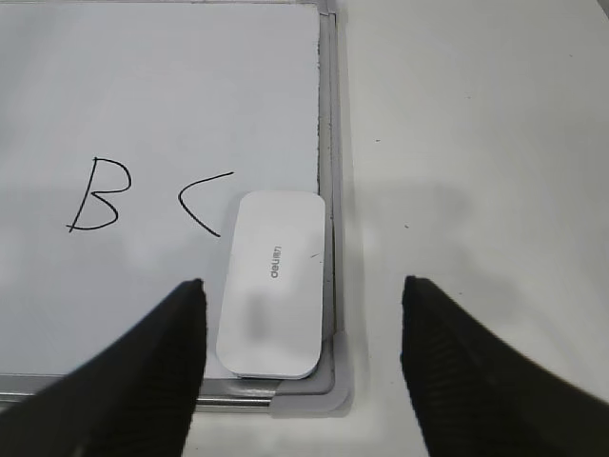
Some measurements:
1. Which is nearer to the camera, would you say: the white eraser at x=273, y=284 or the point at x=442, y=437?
Going with the point at x=442, y=437.
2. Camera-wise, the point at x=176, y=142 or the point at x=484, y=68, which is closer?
Closer: the point at x=176, y=142
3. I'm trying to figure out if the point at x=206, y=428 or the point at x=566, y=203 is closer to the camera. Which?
The point at x=206, y=428 is the nearer one.
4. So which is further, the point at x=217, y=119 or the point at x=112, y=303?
the point at x=217, y=119
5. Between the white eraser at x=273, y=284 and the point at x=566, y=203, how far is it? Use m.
Estimated: 0.251m.
